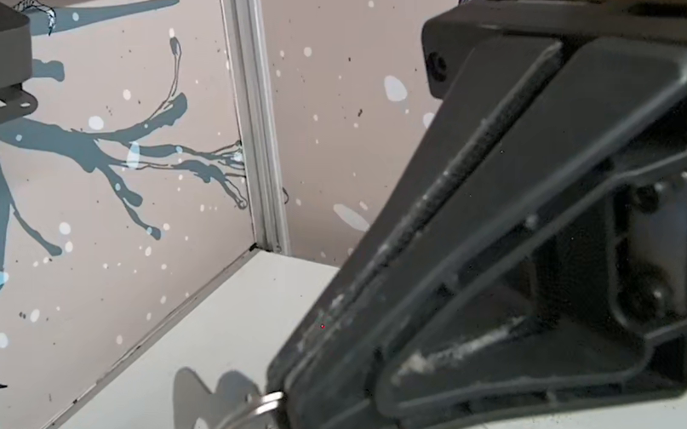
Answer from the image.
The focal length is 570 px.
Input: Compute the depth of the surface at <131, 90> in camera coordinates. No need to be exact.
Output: 0.67 m
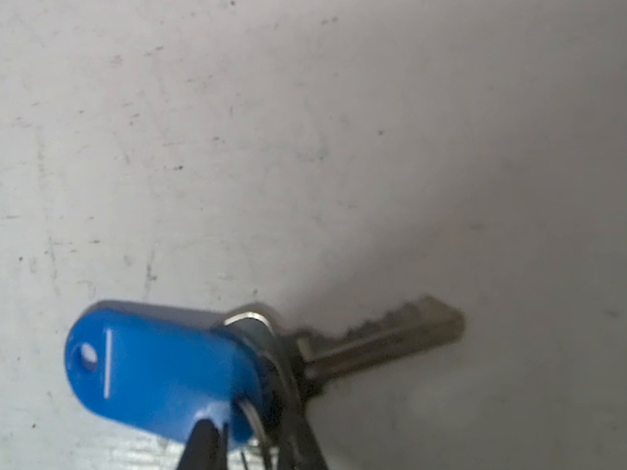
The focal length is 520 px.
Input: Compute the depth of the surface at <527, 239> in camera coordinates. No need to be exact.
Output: 0.10 m
